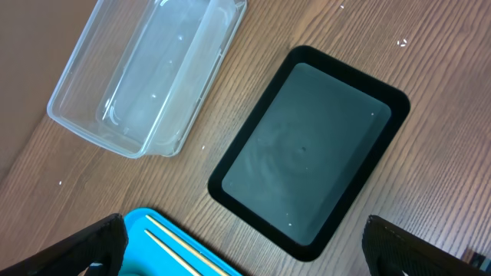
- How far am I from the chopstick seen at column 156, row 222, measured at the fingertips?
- 369 mm
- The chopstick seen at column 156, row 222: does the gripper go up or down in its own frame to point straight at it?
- down
